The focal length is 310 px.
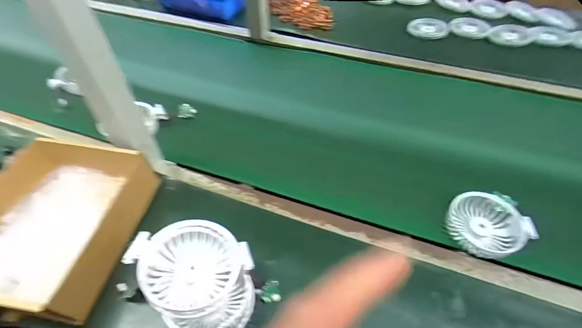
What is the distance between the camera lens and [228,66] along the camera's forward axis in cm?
83.2

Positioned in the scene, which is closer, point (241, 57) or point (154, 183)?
point (154, 183)

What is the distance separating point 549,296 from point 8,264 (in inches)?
26.37

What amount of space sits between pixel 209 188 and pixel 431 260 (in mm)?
321

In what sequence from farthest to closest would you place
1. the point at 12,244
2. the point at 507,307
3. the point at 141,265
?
the point at 12,244 → the point at 507,307 → the point at 141,265

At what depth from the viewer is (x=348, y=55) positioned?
2.529 feet

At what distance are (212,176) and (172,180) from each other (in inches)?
2.29

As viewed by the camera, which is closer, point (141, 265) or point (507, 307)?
point (141, 265)

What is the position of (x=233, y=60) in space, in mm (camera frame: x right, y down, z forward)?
(-152, -270, 823)

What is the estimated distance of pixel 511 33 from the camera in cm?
71.4

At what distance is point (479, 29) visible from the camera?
0.74 metres

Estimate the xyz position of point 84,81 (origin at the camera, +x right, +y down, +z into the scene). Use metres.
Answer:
(-0.235, -0.094, 0.357)

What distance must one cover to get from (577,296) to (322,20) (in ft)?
2.30

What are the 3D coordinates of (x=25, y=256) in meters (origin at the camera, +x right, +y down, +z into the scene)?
(-0.330, 0.115, 0.391)

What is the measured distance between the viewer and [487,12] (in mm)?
790

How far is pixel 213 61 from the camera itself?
2.717 feet

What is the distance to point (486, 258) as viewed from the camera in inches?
16.47

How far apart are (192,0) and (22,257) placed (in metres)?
0.69

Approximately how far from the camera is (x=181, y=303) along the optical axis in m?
0.30

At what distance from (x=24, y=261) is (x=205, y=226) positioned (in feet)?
0.82

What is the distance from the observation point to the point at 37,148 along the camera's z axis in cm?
44.2

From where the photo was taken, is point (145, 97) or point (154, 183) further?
point (145, 97)

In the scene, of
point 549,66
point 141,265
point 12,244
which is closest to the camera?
point 141,265
